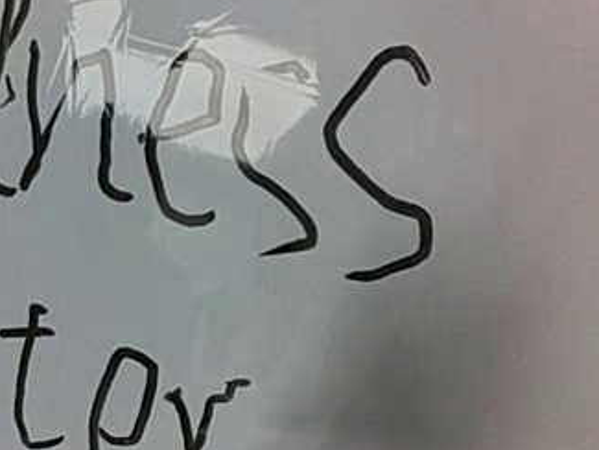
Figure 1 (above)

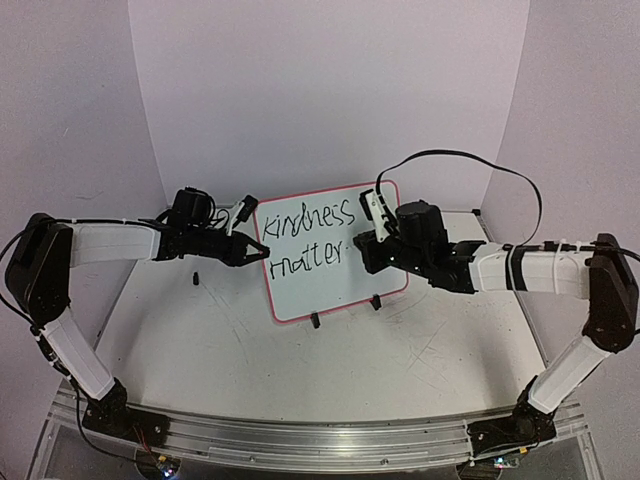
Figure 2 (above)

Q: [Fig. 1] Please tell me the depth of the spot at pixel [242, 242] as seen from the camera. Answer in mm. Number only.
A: 158
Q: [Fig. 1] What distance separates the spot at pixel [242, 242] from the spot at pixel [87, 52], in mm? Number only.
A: 62
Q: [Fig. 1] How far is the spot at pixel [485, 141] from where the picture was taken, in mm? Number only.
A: 147
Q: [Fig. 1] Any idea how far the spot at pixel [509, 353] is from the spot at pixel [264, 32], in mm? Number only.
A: 102
